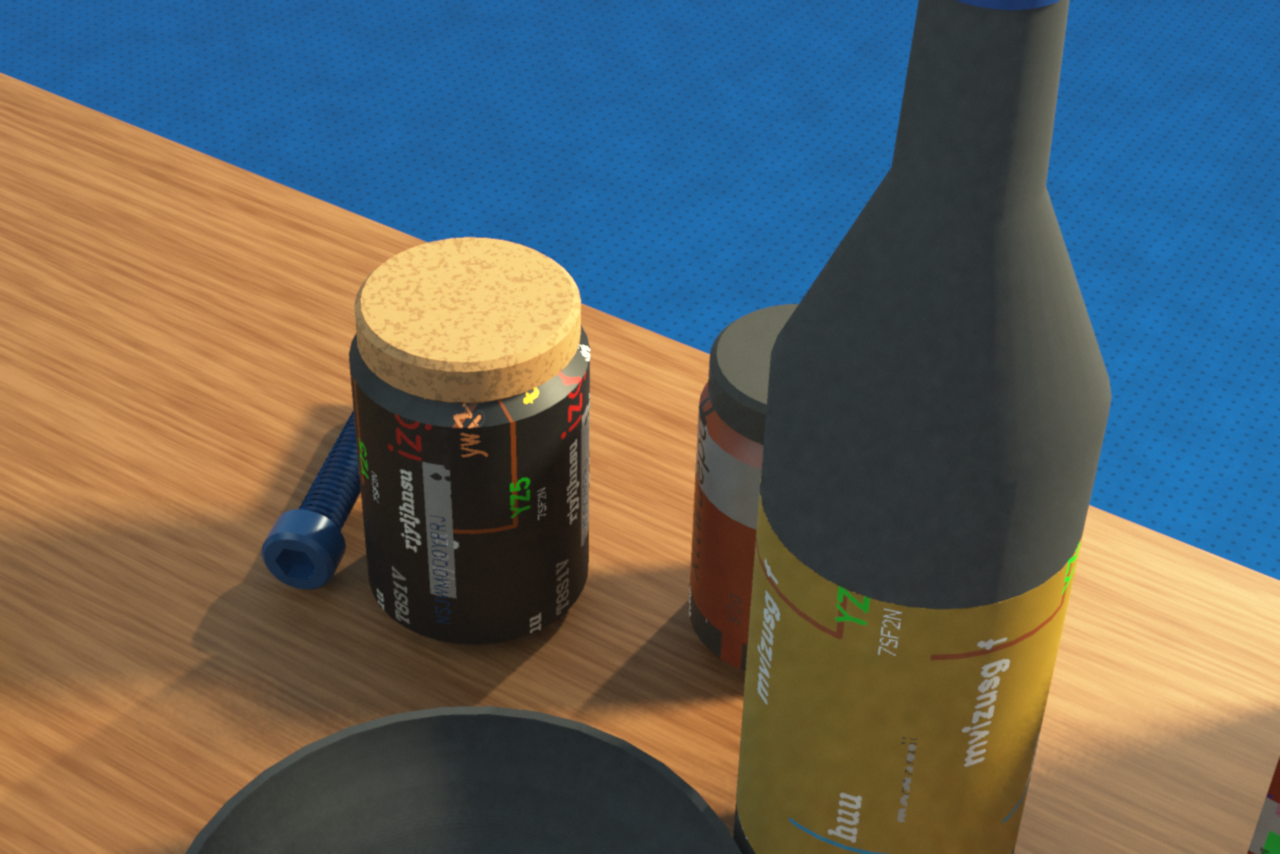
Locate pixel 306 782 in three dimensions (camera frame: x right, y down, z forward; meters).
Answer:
(-0.092, 0.098, 0.555)

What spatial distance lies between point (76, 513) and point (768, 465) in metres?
0.317

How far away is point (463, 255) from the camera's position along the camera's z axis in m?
0.608

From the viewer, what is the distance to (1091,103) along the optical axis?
2.728 meters

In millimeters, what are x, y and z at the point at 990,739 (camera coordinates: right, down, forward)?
(83, 74, 477)

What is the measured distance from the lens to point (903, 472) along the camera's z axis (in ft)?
1.385

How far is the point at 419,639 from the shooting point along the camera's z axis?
642mm

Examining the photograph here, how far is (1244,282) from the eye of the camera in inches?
94.82

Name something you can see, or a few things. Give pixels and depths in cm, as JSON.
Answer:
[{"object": "jar", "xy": [472, 439], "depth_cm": 58.0}]

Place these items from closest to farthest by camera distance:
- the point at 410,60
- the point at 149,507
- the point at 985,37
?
the point at 985,37
the point at 149,507
the point at 410,60

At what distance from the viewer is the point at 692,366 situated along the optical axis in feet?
2.478

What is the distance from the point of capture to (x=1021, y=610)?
1.481 ft

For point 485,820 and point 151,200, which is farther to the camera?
point 151,200

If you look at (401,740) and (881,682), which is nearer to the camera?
(881,682)

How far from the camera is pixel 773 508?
0.459 meters

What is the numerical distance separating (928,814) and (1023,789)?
0.113 feet

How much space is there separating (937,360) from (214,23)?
2.585 metres

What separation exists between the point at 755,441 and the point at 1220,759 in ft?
0.580
